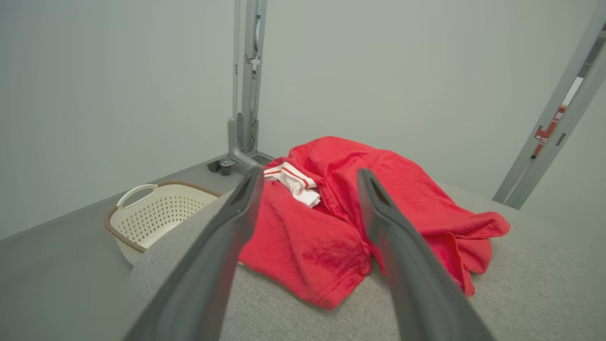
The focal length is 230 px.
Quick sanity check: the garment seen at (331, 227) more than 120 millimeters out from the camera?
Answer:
Yes.
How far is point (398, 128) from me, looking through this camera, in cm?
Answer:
Approx. 80.3 centimeters.
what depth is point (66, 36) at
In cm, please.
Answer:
Approx. 48.9 centimeters.
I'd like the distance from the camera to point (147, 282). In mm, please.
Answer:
Approx. 251 millimeters.
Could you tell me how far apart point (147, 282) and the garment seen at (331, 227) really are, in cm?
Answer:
Approx. 21.2 centimeters.
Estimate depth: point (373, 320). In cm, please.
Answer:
Approx. 22.4 centimeters.
